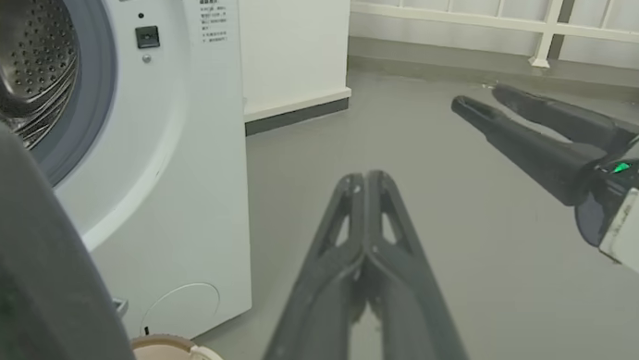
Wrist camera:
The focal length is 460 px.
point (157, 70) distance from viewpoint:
0.508 m
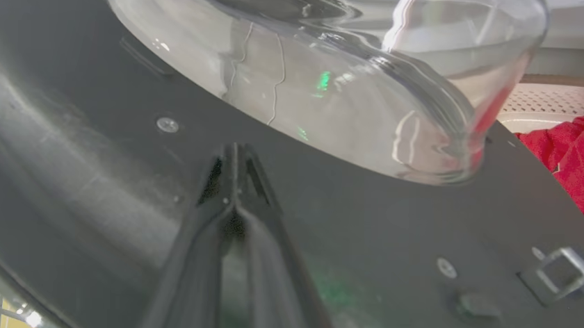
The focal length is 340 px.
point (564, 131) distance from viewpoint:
0.510 m
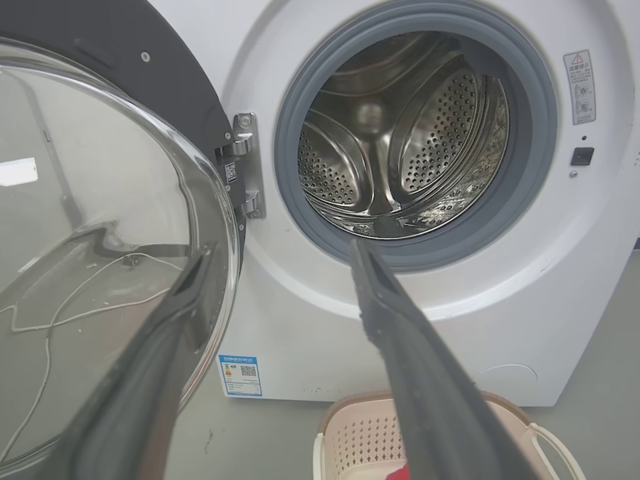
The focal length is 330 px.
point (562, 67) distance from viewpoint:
0.366 m
